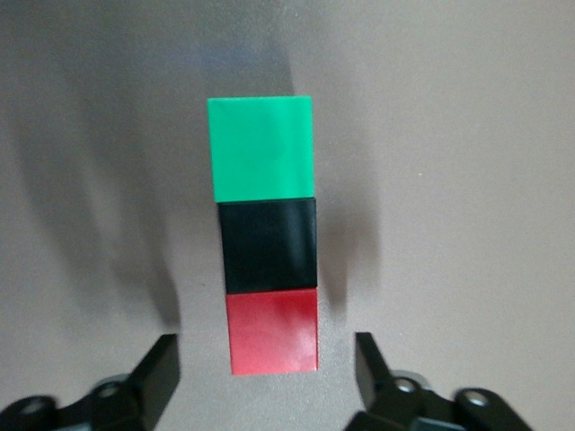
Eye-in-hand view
point-to-point distance the green cube located at (260, 149)–the black cube located at (269, 245) ... 3 centimeters.
breadth of the red cube located at (272, 330) ... 3 centimeters.
the red cube located at (272, 330) depth estimate ... 13 centimeters.
